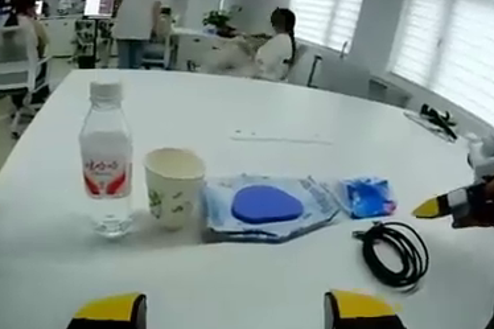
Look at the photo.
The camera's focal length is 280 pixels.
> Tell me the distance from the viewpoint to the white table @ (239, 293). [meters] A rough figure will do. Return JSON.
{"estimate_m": 0.27}
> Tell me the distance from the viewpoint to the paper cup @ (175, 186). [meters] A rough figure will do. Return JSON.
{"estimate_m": 0.29}
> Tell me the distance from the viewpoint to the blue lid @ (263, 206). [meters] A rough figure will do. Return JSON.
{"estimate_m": 0.39}
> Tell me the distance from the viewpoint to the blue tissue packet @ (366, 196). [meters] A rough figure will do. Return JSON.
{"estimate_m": 0.48}
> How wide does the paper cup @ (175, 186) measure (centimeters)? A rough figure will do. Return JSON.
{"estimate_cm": 6}
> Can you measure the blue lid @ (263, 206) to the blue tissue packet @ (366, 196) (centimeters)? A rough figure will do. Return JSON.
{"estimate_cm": 22}
